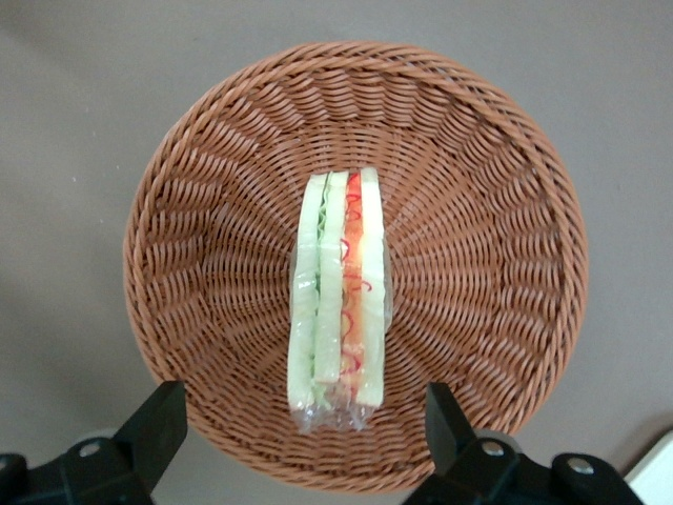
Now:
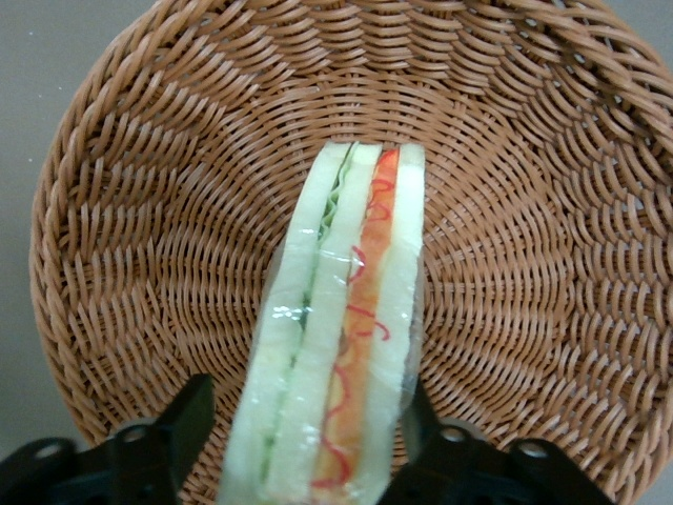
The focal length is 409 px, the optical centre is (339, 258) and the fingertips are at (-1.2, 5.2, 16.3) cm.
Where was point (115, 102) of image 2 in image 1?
[170, 172]
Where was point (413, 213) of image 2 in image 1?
[375, 212]
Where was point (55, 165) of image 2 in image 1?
[135, 219]
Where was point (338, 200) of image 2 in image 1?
[325, 212]
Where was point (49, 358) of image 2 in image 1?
[144, 352]
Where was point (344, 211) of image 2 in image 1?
[331, 218]
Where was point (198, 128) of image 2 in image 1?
[221, 179]
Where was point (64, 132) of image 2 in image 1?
[140, 196]
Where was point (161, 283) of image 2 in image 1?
[208, 293]
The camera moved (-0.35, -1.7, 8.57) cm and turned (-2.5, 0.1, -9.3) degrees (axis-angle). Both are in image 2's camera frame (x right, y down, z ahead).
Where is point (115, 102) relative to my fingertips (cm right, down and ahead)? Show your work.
Same point in image 1: (170, 172)
Lens distortion: small
Corrected for the turn = (170, 172) rotated by (2.5, -0.1, 9.3) degrees = (185, 126)
Parallax in x = 185 − 115 = 70 px
Pixels from centre = 185 − 339 = -154 px
Depth = (focal length × move right − pixels from centre × move ahead) / parallax = (409 × (-0.35) − (-154) × 8.57) / 70 = (-143.15 − (-1319.78)) / 70 = 1176.63 / 70 = 16.8 cm
Right of the camera ≈ -9.3 cm
Down from the camera ≈ -6.5 cm
From the fingertips = (right, down, depth) − fingertips = (-9.3, -6.5, 16.8) − (-1.2, 5.2, 16.3) = (-8.1, -11.7, 0.5) cm
Would closing now pinch that exact spot? no
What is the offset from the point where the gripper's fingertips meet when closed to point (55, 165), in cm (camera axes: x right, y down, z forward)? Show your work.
Same point in image 1: (135, 219)
Lens distortion: small
Corrected for the turn = (135, 219) rotated by (2.5, -0.1, 9.3) degrees = (143, 168)
Parallax in x = 143 − 55 = 88 px
Pixels from centre = 143 − 339 = -196 px
Depth = (focal length × move right − pixels from centre × move ahead) / parallax = (409 × (-0.35) − (-196) × 8.57) / 88 = (-143.15 − (-1679.72)) / 88 = 1536.57 / 88 = 17.5 cm
Right of the camera = (x − centre x) × depth / focal length = (55 − 339) × 17.5 / 409 = -12.2 cm
Down from the camera = (y − centre y) × depth / focal length = (165 − 258) × 17.5 / 409 = -4.0 cm
From the fingertips = (right, down, depth) − fingertips = (-12.2, -4.0, 17.5) − (-1.2, 5.2, 16.3) = (-11.0, -9.2, 1.2) cm
Would closing now pinch that exact spot? no
